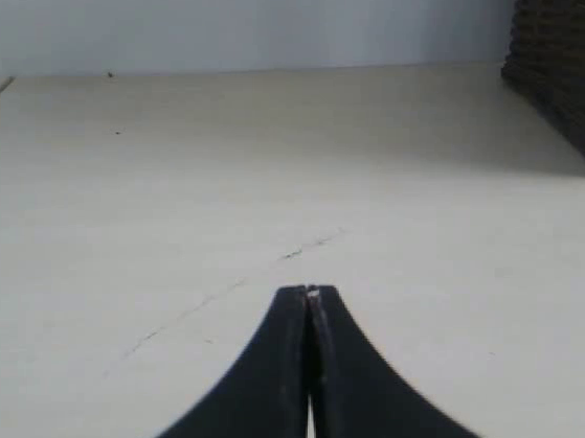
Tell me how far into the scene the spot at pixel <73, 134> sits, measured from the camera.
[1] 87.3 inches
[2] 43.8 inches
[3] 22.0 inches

3

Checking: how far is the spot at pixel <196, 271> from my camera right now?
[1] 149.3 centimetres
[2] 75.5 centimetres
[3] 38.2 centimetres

3

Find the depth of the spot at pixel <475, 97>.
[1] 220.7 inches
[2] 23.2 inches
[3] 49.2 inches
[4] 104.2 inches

2

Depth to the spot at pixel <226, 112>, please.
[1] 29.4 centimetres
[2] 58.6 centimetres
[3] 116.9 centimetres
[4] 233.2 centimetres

2

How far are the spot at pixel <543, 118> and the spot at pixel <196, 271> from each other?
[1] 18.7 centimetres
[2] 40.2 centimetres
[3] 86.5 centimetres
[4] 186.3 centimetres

2

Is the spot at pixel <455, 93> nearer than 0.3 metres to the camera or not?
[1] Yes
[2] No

2

